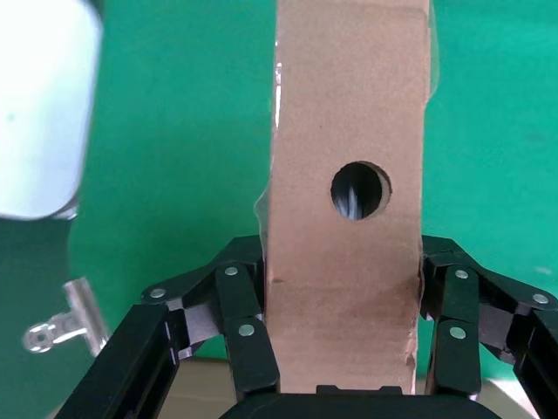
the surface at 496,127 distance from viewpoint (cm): 36.7
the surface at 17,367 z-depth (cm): 43.9
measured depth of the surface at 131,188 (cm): 40.6
